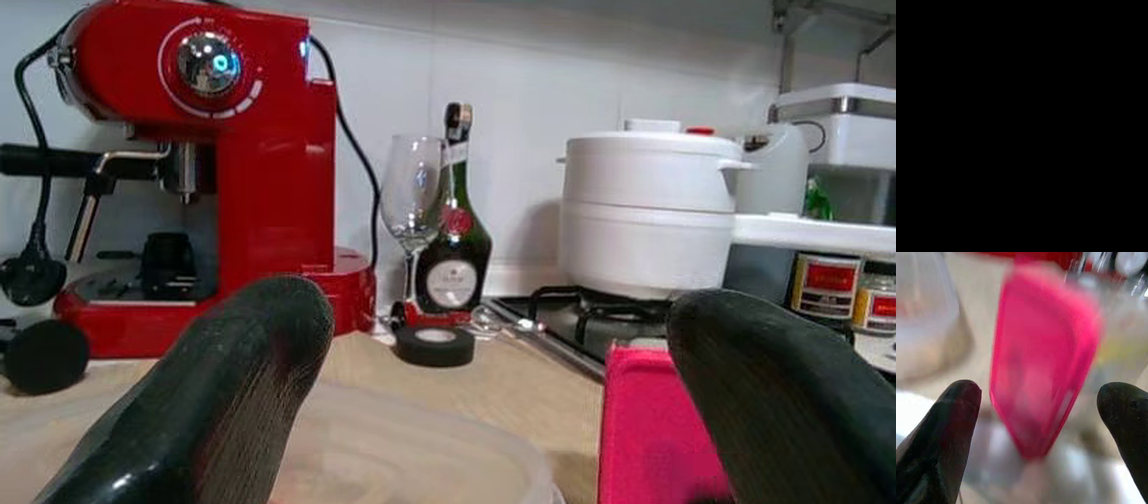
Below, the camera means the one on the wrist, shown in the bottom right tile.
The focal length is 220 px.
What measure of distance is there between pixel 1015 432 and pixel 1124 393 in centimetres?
6.8

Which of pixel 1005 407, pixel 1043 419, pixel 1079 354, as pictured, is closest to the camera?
pixel 1079 354

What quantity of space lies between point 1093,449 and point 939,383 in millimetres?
115

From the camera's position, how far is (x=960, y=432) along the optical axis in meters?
0.070

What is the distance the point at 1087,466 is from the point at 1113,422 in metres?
0.058

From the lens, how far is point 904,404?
0.146 meters

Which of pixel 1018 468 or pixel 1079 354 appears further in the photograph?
pixel 1018 468

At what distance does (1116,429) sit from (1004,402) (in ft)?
0.193

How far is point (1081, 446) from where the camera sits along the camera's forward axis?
13.9 cm

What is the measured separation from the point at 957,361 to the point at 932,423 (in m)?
0.116

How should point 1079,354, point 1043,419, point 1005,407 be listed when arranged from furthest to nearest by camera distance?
point 1005,407
point 1043,419
point 1079,354

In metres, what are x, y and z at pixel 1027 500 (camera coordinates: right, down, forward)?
(0.003, 0.069, 0.122)

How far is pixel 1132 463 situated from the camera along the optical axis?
0.247 feet

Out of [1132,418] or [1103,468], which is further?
[1103,468]

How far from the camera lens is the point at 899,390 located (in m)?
0.150

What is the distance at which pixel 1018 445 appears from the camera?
0.441ft

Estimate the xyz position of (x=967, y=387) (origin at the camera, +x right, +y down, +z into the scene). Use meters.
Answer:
(-0.022, 0.004, 0.088)

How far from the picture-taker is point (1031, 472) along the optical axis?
130 millimetres

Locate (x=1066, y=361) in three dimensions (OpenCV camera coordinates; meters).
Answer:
(0.015, -0.005, 0.072)

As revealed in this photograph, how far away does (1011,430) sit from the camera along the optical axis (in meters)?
0.130

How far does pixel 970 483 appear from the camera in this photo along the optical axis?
125 mm

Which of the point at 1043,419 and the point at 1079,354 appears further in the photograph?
the point at 1043,419
